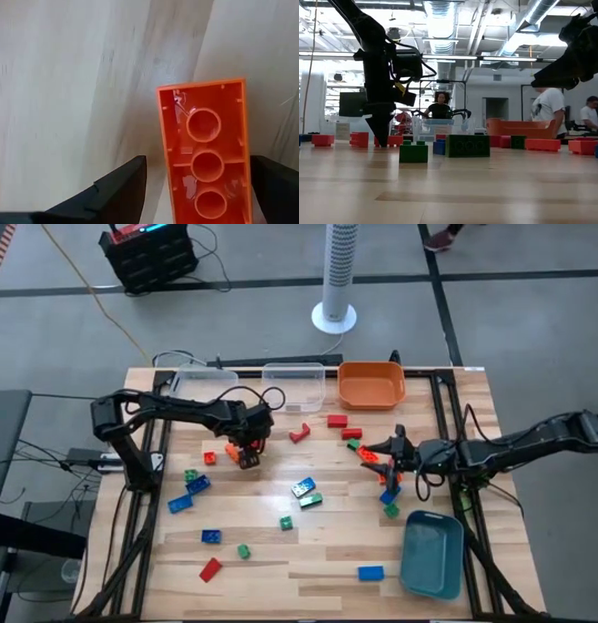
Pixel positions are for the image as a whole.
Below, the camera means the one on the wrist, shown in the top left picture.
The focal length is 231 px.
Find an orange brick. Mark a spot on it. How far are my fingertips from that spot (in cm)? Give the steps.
Where the fingertips would meet: at (199, 167), depth: about 11.0 cm
Orange brick: at (207, 161), depth: about 8.8 cm
Forward = object depth - fingertip depth = 8.8 - 11.0 = -2.2 cm
Right of the fingertips: about 0.1 cm
Down from the fingertips: about -0.6 cm
Straight-line distance = sqrt(forward^2 + right^2 + down^2) = sqrt((-2.2)^2 + 0.1^2 + (-0.6)^2) = 2.3 cm
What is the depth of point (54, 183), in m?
0.117
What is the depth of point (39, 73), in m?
0.106
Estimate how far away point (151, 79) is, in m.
0.101
